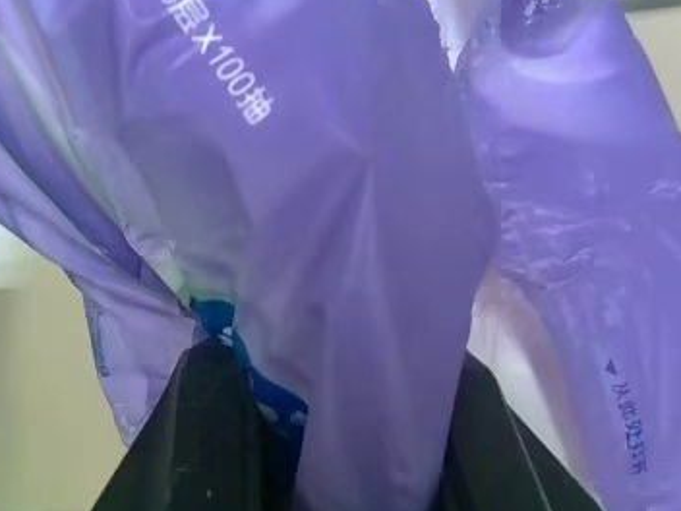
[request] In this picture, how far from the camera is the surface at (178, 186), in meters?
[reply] approximately 0.070 meters
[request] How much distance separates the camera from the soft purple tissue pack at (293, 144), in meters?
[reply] approximately 0.066 meters
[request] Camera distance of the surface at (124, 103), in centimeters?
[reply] approximately 7.3 centimeters
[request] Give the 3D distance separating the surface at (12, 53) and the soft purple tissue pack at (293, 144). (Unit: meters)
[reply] approximately 0.040 meters
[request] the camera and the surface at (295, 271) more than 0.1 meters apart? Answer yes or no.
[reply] no
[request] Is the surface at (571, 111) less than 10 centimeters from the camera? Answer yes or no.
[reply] no
